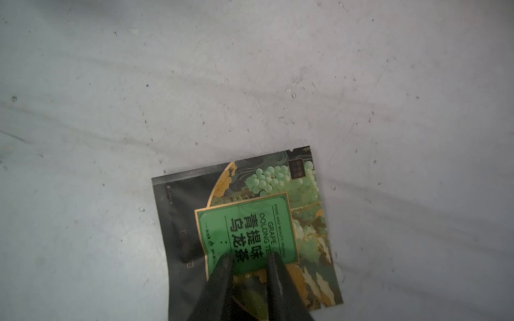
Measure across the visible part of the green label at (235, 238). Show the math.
Real size ≈ 4.9 cm
Edge pixels: (203, 245), (292, 227)
Size in pixels = √((292 - 203)² + (245 - 227)²) = 91 px
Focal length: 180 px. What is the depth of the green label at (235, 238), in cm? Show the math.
Depth = focal length × real size / size in pixels = 180 × 4.9 / 91 = 9.7 cm
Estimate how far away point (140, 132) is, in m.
0.11
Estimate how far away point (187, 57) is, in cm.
12.5
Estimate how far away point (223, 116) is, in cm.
11.5
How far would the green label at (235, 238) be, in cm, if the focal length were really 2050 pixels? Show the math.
Depth = focal length × real size / size in pixels = 2050 × 4.9 / 91 = 110.4 cm
